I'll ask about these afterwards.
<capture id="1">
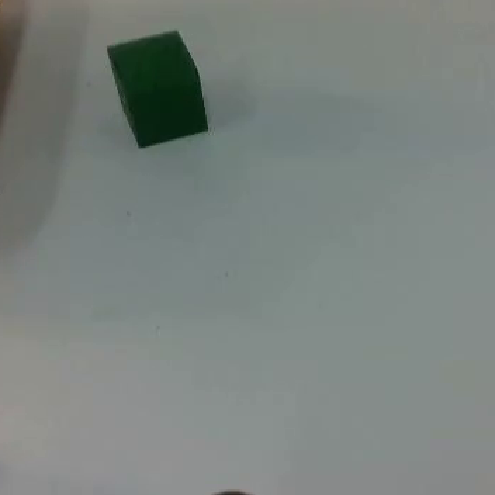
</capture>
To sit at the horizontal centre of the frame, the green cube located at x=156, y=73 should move right.
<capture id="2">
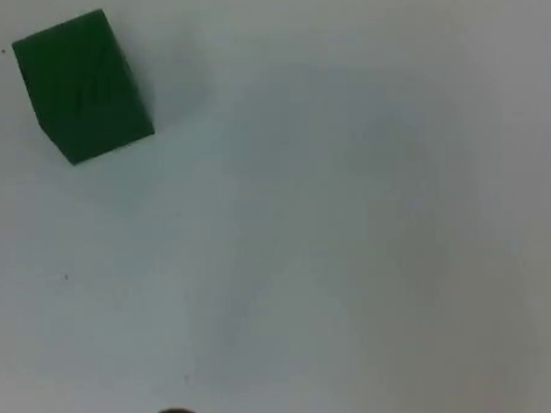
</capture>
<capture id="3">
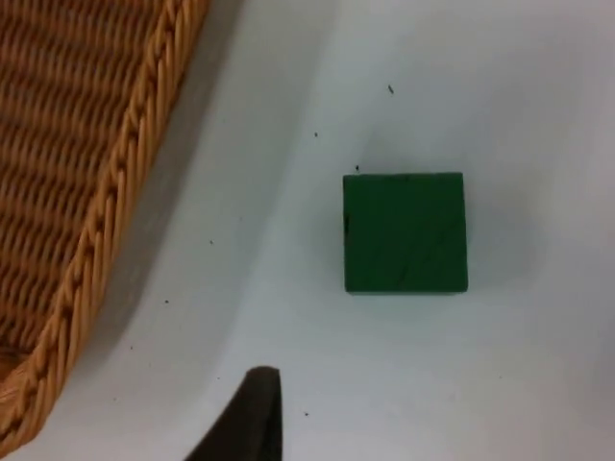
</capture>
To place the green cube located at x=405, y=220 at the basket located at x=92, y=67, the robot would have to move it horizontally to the left in the image.
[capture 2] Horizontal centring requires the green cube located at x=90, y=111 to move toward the right.
